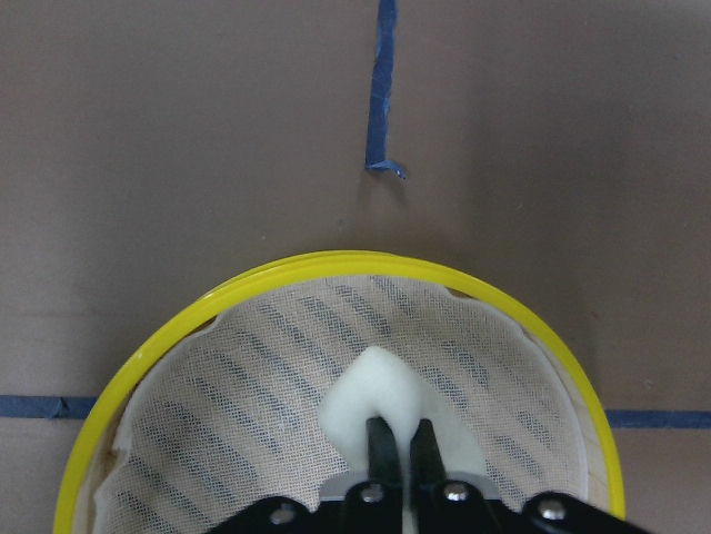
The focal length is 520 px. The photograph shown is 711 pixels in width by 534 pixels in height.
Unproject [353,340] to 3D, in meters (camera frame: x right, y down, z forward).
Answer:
(-0.002, 0.031, 0.224)

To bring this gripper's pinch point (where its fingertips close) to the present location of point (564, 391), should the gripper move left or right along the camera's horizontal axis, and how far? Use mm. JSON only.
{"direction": "right", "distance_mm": 76}

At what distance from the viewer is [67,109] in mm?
233

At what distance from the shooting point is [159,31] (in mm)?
239

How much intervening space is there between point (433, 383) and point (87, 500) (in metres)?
0.142

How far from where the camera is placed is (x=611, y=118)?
274 millimetres

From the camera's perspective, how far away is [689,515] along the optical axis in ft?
0.936

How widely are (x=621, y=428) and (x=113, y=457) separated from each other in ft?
0.818

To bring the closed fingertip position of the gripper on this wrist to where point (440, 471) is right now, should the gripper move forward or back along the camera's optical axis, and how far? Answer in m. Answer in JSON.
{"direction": "back", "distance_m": 0.034}

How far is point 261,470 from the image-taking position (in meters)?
0.221

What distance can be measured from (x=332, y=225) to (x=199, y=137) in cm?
7.5

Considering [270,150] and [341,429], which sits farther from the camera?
[270,150]

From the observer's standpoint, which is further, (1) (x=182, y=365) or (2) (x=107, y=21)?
(2) (x=107, y=21)

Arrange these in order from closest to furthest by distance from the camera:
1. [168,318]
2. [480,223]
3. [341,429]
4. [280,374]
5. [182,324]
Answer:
[341,429], [182,324], [280,374], [168,318], [480,223]

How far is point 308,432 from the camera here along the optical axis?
0.224 m

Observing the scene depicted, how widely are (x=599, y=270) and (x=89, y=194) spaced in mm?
257

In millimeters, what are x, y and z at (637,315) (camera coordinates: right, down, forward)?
(150, 25, 278)

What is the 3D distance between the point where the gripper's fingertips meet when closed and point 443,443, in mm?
15

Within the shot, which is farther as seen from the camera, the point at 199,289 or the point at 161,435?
the point at 199,289

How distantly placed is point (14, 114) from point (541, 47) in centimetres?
25.6

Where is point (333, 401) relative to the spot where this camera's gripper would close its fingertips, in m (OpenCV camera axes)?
(-0.020, -0.015, 0.006)

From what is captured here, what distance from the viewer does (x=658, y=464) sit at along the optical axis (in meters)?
0.281

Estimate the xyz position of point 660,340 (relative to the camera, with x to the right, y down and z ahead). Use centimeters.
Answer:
(16.5, 3.9, 28.0)

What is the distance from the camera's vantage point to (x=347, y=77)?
0.252 metres

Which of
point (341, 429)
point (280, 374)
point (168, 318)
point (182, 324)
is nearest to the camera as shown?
point (341, 429)

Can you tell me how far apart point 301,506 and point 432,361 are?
0.412ft

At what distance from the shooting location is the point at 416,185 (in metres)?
0.258
